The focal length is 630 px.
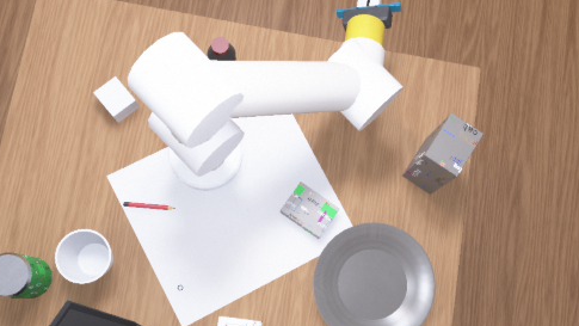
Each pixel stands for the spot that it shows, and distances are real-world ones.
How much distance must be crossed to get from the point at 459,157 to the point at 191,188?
0.493 metres

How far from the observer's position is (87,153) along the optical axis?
119.4cm

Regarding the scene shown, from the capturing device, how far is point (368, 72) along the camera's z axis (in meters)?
1.021

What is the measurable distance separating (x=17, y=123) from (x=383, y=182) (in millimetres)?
695

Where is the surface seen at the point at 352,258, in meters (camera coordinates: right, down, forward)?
(0.119, 0.180, 1.167)

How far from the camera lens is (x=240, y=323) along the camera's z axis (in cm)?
111.1

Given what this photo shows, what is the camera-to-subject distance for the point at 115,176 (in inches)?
46.71

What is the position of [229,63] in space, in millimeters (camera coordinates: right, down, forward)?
(-81, -135, 875)

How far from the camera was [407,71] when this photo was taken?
1260mm

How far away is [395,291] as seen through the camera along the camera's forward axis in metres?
1.157

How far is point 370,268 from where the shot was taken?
1165 millimetres

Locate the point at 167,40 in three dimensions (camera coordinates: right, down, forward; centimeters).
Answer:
(-15.4, -15.6, 82.2)

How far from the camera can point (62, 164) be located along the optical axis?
1187 mm

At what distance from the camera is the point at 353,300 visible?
1150 mm
